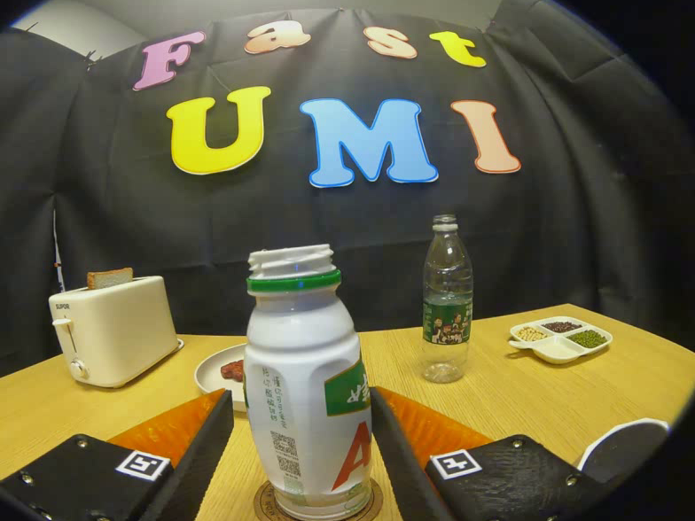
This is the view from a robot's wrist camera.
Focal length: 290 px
which one is more distant the cream toaster at <113, 330> or the spot at <85, 203>
The spot at <85, 203>, by depth.
What is the depth value of the white plate at <212, 374>? Roughly is fine.
Looks like 26 centimeters.
How far is the spot at <119, 365> from me, looking through this camera? Roughly is fine.
23 centimeters or so.
Checking: how far is the spot at <85, 203> from the spot at <388, 87>? Roughly is fine.
About 96 centimeters.
Estimate the camera's range to the spot at <414, 341>. Roughly is fine.
I'd estimate 40 centimeters.
If I drew a straight line from the white plate at <212, 374> to the cream toaster at <113, 330>, how long would it be? Roughly is fine.
Roughly 13 centimeters in a straight line.
Is the juice bottle at <307, 392> nearer the camera than the spot at <352, 257>, or is it the reverse?
It's the juice bottle at <307, 392>.
How far back from the lens is the spot at <388, 87>? Roughly is fine.
68 centimeters, roughly.
